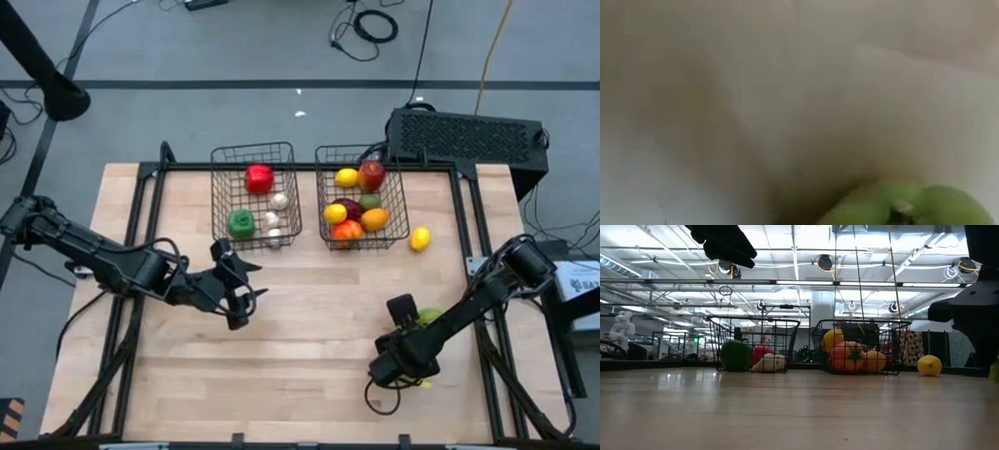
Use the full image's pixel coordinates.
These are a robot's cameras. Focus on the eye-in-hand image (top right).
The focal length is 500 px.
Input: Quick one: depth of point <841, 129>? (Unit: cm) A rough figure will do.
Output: Roughly 10 cm from the viewpoint.
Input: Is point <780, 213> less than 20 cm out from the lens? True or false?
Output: True.
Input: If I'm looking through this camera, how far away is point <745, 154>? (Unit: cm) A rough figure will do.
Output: Approximately 10 cm.
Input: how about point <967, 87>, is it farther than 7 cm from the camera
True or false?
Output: True.
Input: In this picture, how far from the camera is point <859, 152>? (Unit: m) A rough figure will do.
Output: It's 0.10 m away.
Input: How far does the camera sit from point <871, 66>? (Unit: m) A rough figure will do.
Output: Roughly 0.09 m from the viewpoint.
